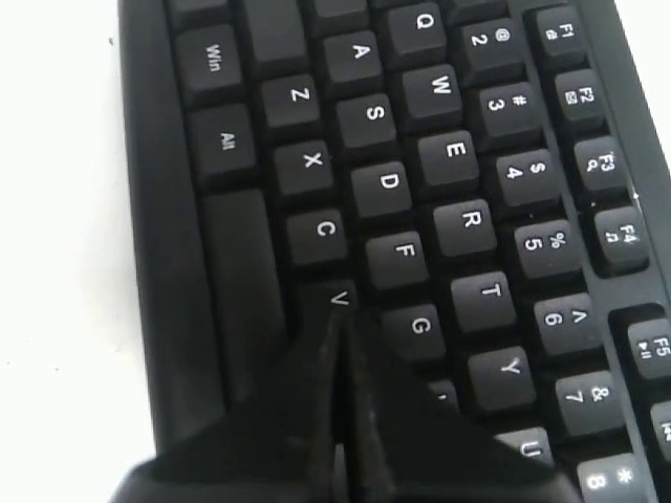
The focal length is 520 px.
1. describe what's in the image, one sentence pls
A wrist camera view looks down at part of a black keyboard lying sideways on a white surface, with a dark, blurry gripper reaching in over the keys from the bottom.
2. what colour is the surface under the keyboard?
The surface is white.
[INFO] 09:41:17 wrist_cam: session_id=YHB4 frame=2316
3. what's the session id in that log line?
Session id is YHB4
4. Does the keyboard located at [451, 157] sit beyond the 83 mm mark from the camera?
yes
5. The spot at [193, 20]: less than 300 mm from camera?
yes
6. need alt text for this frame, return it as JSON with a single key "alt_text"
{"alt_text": "Black keyboard with white key labels on a white surface, seen from above with a dark gripper at the bottom edge"}
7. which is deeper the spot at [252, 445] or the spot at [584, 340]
the spot at [584, 340]
